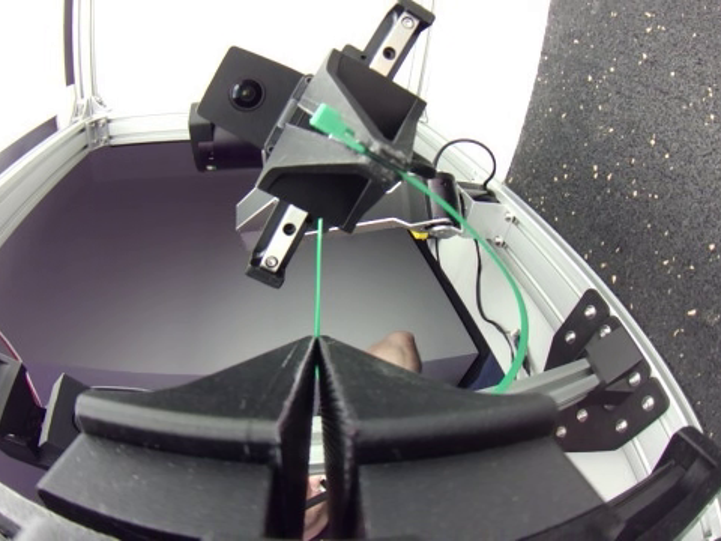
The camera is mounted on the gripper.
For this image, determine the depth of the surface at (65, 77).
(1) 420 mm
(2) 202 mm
(1) 420 mm
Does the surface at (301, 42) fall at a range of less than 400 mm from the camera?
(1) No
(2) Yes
(1) No
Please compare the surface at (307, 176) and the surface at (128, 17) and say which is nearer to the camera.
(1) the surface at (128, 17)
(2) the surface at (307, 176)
(2) the surface at (307, 176)
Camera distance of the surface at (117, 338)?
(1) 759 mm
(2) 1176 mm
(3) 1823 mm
(2) 1176 mm
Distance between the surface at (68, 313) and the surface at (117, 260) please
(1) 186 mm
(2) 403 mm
(2) 403 mm
